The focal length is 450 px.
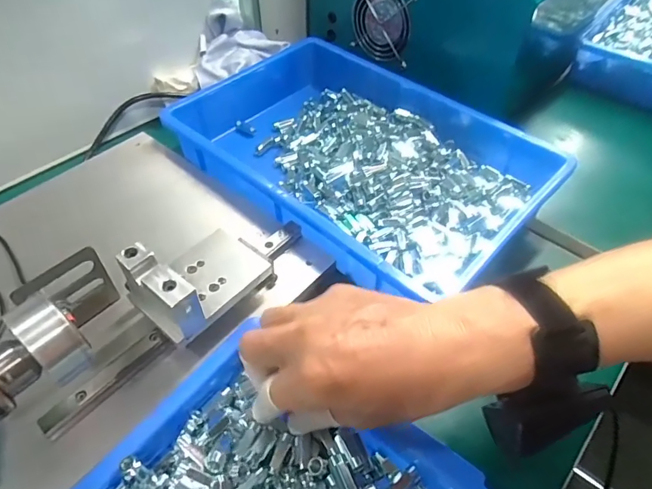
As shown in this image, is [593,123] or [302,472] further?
[593,123]

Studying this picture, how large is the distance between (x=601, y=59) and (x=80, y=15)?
70.2 centimetres

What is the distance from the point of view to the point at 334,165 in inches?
19.28

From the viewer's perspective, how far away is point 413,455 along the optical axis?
0.29 meters

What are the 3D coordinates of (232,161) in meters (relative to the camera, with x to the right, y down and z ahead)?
(-0.091, -0.081, 0.441)

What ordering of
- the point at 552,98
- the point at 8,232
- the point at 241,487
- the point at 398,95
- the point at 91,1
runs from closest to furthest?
the point at 241,487, the point at 8,232, the point at 398,95, the point at 91,1, the point at 552,98

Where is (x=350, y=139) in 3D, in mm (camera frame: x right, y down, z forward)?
(27, -118, 504)

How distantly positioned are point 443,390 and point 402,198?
25.8cm

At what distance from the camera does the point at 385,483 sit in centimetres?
29.1

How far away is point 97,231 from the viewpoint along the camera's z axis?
0.42 metres

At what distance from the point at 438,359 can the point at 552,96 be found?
1.923 ft

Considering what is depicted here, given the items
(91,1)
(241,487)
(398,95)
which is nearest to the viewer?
(241,487)

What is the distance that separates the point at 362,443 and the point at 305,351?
10.4 cm

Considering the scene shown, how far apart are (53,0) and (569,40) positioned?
0.68m

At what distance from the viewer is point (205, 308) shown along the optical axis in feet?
1.07

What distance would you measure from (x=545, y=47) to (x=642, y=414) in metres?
1.03

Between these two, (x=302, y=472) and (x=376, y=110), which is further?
(x=376, y=110)

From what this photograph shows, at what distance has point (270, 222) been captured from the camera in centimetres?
43.9

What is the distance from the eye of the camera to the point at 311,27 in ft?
2.13

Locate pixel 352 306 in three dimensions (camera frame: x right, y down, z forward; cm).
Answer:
(1.5, 3.6, 26.4)

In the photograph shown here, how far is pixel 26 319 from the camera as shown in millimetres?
247

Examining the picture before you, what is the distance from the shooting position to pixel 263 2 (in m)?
0.61

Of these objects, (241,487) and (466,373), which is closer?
(466,373)
